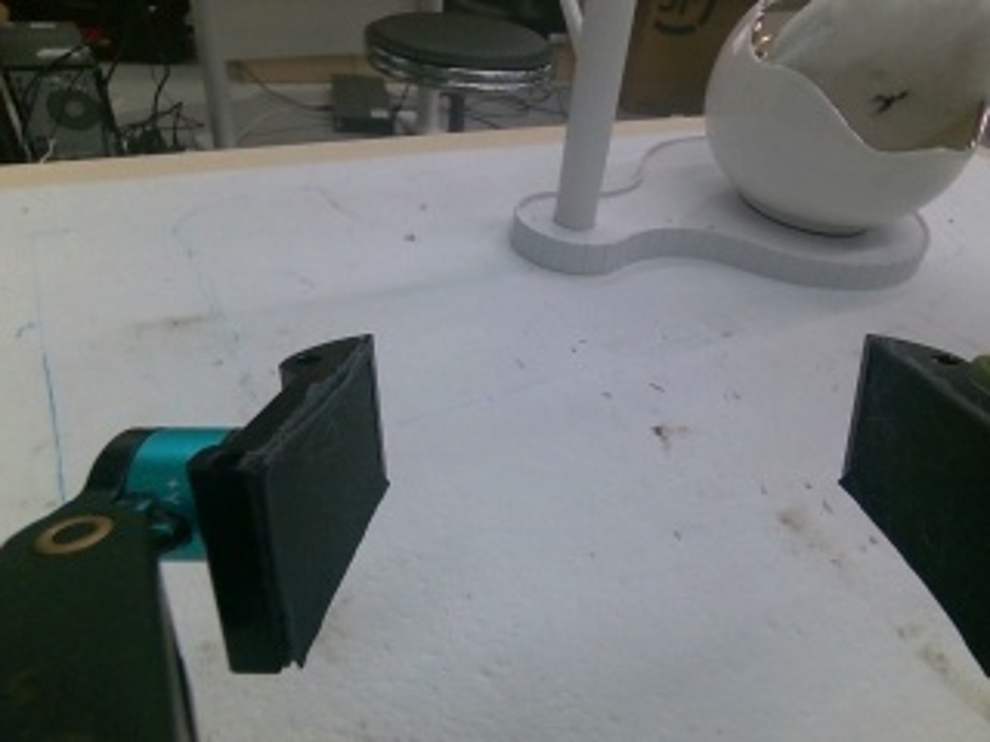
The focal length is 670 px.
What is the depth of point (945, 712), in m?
0.17
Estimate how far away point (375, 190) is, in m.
0.35
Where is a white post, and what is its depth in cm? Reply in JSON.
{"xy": [598, 54], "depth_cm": 27.6}
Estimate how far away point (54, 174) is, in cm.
31.6
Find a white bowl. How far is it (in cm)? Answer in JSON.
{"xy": [833, 187], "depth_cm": 31.7}
